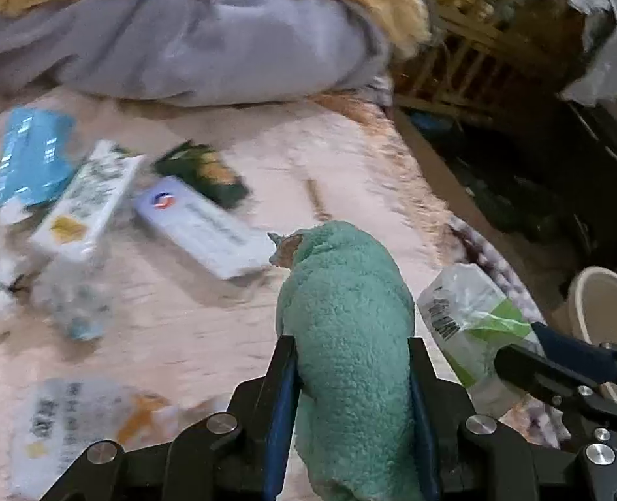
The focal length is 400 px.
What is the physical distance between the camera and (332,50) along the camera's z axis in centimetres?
39.4

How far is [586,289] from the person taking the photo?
1.460ft

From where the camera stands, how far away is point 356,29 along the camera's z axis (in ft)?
1.338

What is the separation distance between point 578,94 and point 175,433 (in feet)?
3.966

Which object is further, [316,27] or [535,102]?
[535,102]

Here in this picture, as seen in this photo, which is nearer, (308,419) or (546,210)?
(308,419)

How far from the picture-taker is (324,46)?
1.259 ft

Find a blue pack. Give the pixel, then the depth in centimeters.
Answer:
(30, 153), 28.0 centimeters

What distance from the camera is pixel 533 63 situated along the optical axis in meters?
1.107

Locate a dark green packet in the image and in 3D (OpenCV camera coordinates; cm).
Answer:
(204, 174), at (-8.9, -6.4, 33.0)

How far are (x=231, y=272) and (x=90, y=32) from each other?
0.291 m

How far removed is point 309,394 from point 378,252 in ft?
0.188

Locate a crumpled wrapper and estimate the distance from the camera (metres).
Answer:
(61, 420), 0.184 metres

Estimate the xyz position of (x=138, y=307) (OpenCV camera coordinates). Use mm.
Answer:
(-123, 40, 269)

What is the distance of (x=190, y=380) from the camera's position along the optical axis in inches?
9.44

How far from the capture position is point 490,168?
1.370m

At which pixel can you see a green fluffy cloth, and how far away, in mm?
(348, 324), 108 mm

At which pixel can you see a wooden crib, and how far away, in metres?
[478, 17], 0.932 metres

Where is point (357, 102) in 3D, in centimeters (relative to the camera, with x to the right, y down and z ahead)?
(5.6, -17.7, 45.5)

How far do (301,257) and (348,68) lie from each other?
14.04 inches

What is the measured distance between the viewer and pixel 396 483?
84 mm

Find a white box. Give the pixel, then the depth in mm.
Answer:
(207,225), 304 mm
